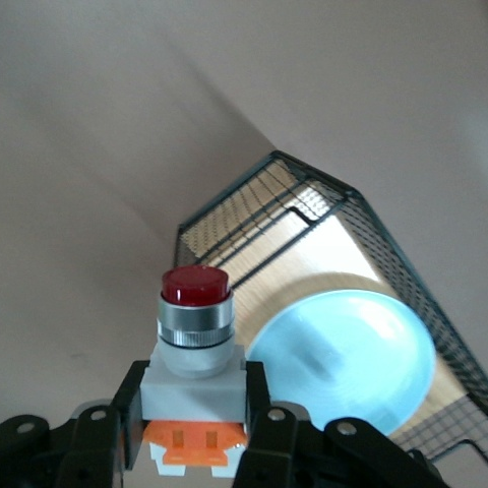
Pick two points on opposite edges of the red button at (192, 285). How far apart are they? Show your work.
Real size ≈ 2.2 cm
Endpoints: (163, 285), (228, 285)
Apparent size = 228 - 163 = 65 px
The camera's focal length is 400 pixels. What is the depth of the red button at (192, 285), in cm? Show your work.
Depth = focal length × real size / apparent size = 400 × 2.2 / 65 = 13.5 cm
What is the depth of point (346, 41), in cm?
43.7
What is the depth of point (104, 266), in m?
0.51
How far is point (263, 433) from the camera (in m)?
0.11
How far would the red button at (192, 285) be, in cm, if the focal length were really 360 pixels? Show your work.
Depth = focal length × real size / apparent size = 360 × 2.2 / 65 = 12.2 cm
